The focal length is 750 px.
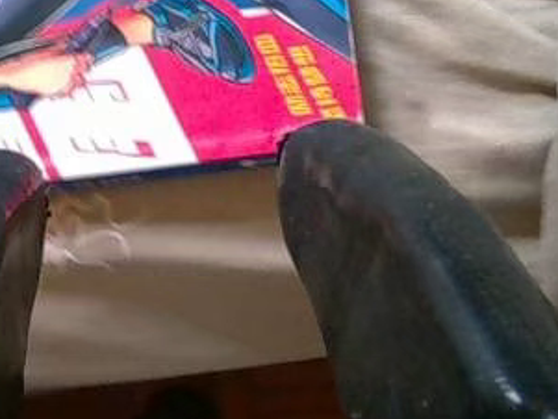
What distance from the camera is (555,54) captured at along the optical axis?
246 millimetres

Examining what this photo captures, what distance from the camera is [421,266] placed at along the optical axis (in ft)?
0.22

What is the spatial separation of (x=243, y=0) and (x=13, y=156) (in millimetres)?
166

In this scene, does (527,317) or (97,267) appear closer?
(527,317)

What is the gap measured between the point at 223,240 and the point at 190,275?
1.7 cm

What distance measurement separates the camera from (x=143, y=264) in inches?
9.77

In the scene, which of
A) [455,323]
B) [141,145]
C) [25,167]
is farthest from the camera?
[141,145]

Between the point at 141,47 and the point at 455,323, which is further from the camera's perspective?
the point at 141,47

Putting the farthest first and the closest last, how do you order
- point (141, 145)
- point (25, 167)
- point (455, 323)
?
point (141, 145), point (25, 167), point (455, 323)

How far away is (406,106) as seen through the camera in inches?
9.80

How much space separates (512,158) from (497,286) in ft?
0.64

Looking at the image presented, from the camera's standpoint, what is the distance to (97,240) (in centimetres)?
24.4

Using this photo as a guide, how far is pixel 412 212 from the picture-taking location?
0.07 m

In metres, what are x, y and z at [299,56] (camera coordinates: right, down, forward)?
(0.005, -0.048, 0.238)

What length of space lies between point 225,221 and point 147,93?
49 millimetres

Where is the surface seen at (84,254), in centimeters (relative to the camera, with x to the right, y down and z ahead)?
(-6.7, 1.6, 24.5)

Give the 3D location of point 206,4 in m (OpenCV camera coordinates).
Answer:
(-0.024, -0.066, 0.238)

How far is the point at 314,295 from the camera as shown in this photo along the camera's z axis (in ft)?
0.32

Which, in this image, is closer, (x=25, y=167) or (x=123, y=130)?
(x=25, y=167)

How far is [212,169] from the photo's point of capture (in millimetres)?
237

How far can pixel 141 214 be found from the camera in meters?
0.24

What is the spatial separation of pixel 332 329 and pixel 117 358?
19.3cm

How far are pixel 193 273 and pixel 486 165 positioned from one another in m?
0.10
